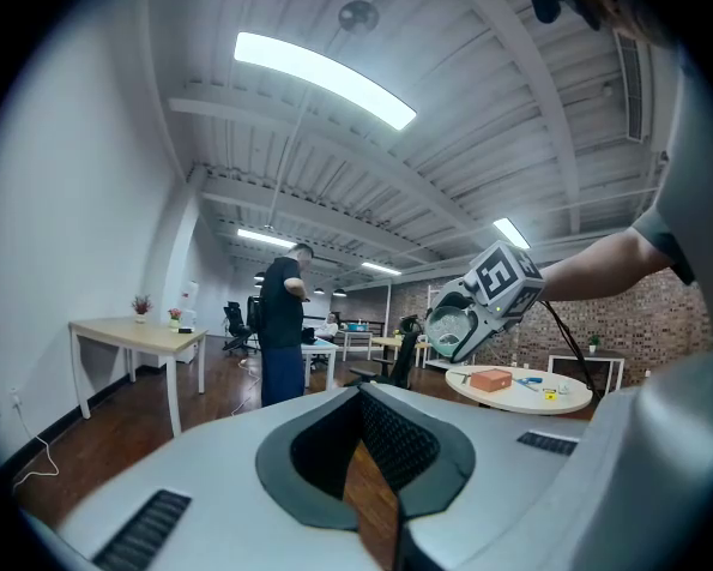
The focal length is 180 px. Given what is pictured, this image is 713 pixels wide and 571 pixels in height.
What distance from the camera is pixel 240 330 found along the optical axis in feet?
11.227

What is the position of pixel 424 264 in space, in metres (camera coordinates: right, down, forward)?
(1.750, -0.546, 4.451)

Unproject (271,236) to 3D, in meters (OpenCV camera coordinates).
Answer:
(-1.610, -0.924, 3.209)

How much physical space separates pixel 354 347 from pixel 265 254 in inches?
147.63

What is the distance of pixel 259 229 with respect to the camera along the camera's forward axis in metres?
3.985

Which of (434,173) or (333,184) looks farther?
(333,184)

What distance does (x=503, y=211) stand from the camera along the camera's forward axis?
232.1 cm

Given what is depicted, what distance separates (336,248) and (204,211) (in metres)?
3.117

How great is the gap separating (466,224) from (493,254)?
118.72 inches

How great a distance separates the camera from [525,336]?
2.561 meters

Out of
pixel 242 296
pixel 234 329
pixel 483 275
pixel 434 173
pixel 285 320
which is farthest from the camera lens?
pixel 242 296

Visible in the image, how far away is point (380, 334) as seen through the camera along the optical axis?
4.931m

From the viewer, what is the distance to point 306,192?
267.5 centimetres

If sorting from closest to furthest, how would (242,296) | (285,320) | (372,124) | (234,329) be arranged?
(285,320)
(372,124)
(234,329)
(242,296)

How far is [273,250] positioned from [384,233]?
3.160 m

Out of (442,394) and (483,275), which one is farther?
(442,394)

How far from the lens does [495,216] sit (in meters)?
2.502

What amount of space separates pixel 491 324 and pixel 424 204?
2.423 meters

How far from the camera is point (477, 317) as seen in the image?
229mm

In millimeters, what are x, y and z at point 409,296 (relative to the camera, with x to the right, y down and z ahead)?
(1491, 319, 4980)

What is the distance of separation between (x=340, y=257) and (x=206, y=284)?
3.434m

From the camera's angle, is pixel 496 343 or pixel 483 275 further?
pixel 496 343

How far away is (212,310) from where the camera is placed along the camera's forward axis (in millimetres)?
4202
